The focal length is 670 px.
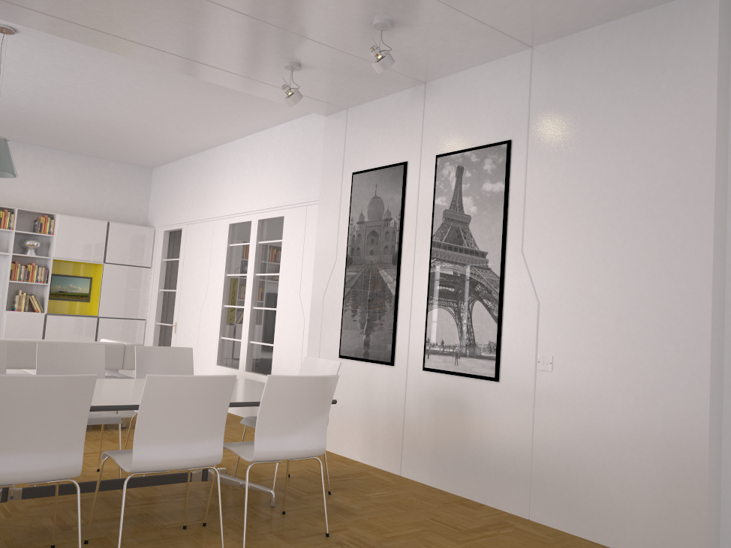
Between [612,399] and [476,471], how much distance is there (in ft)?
4.08

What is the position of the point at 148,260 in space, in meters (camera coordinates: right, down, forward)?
(-3.46, -0.22, 10.63)

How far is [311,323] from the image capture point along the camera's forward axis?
6717 mm

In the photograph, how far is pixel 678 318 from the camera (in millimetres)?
3824

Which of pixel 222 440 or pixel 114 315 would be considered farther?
pixel 114 315

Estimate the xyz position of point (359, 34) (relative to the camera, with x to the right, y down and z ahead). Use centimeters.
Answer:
(-4, -175, 483)

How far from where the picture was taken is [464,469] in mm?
4963

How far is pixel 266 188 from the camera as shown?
26.4 feet

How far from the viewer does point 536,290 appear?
462 centimetres

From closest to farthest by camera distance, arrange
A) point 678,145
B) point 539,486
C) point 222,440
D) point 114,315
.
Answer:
point 222,440
point 678,145
point 539,486
point 114,315

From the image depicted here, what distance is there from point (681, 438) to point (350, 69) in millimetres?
3697

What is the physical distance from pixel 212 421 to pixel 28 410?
2.90 feet

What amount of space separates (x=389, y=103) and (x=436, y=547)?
386 centimetres

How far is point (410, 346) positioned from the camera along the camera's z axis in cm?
554

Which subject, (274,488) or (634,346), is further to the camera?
(274,488)

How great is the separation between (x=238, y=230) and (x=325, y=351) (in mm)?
2782

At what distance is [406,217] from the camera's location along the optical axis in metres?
5.74

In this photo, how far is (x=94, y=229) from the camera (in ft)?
33.2

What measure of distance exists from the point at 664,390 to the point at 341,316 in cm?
315

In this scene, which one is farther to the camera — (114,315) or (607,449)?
(114,315)

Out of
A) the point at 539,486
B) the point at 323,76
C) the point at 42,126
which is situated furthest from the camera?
the point at 42,126

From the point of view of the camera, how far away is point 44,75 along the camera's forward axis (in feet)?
22.1

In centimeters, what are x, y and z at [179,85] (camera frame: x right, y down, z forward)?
(-190, -193, 678)
